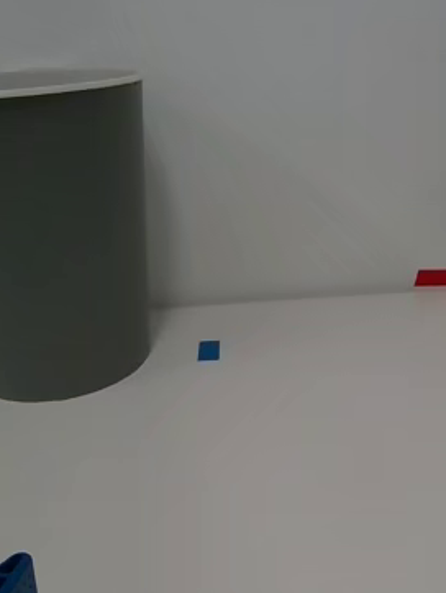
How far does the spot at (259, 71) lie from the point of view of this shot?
Around 59.3 cm.
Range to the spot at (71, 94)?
Somewhere near 44.5 cm.
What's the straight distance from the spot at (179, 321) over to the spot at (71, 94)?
About 27.7 cm apart.
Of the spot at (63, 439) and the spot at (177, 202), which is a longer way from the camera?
The spot at (177, 202), I'd say.
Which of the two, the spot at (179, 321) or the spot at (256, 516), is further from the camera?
The spot at (179, 321), I'd say.
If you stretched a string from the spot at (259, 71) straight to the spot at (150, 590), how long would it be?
My estimate is 44.4 cm.
